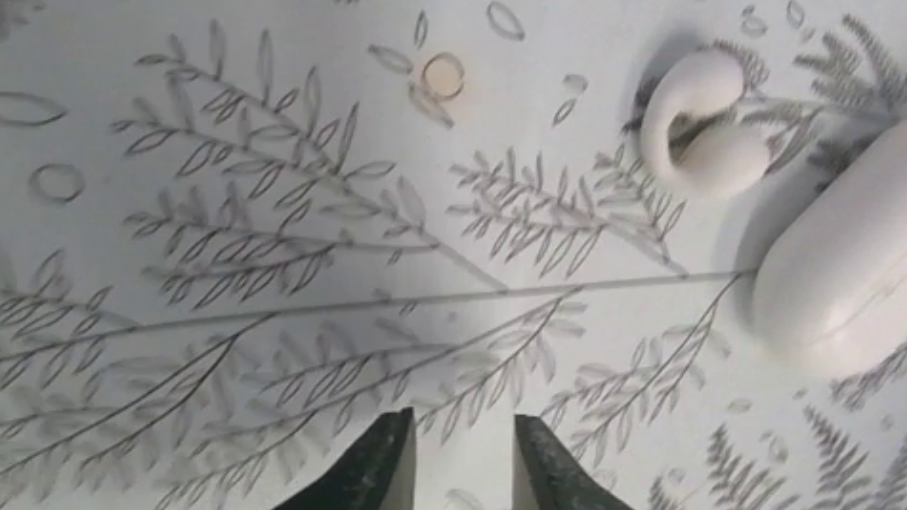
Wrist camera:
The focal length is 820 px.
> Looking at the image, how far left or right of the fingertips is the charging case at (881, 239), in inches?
3.4 in to the right
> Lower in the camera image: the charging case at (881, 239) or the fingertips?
the fingertips
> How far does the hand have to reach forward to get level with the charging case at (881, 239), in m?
0.039 m
